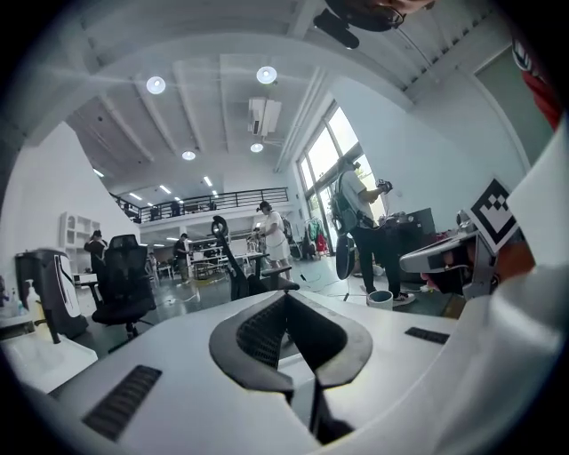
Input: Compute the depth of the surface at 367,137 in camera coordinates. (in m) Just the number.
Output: 2.39
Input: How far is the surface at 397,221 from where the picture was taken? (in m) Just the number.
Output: 1.52
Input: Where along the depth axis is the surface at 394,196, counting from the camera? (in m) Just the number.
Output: 2.18
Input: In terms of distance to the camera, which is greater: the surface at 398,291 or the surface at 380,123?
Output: surface at 380,123
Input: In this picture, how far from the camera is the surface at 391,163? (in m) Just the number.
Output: 2.07
